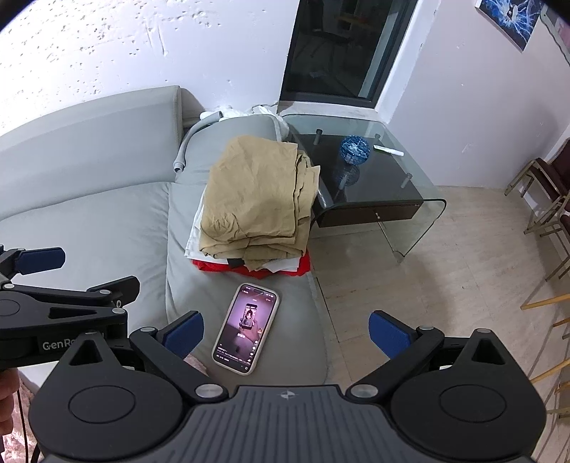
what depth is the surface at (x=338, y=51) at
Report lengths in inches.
roughly 34.1 in
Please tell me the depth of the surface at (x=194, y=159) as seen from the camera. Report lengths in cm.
roughly 69.6 cm
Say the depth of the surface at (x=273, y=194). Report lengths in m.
roughly 0.509 m
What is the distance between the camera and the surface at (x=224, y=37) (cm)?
roughly 59.0 cm
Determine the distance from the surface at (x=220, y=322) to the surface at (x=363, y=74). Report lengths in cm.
roughly 117.8 cm
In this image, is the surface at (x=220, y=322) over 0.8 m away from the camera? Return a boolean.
false
